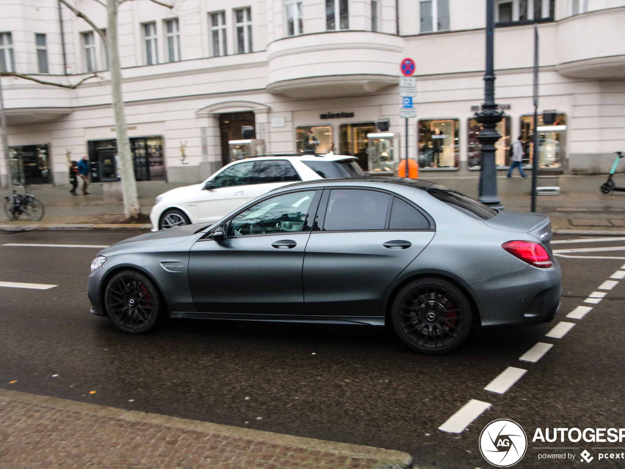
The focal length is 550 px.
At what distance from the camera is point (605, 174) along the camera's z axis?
66.2ft

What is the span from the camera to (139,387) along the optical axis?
424 centimetres

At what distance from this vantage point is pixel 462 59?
2086 cm

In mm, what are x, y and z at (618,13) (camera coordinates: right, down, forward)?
(9988, -7197, 18255)

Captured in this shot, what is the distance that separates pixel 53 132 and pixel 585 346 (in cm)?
2952

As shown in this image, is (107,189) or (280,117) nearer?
(107,189)

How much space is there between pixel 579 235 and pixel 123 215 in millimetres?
11593

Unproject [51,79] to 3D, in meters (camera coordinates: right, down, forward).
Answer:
(-13.02, -7.74, 27.49)

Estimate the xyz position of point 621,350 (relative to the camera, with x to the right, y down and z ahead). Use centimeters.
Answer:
(260, 97, 471)

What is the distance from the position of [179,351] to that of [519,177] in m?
18.1

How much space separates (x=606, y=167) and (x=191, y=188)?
16.0m

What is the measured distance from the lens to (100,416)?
136 inches

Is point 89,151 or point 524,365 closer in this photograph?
point 524,365

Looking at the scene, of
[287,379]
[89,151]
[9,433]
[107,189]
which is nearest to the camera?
[9,433]

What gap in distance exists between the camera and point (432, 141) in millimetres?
21757

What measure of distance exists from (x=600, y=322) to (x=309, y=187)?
3.13m

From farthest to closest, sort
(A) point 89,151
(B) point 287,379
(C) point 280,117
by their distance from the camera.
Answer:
(A) point 89,151 → (C) point 280,117 → (B) point 287,379

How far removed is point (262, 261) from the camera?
497 centimetres

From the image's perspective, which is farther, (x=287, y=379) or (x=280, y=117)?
(x=280, y=117)

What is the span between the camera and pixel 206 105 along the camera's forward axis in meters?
24.8

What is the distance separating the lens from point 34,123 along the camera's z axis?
2918cm

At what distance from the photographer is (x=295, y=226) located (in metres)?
5.03

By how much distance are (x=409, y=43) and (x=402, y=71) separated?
1060 centimetres
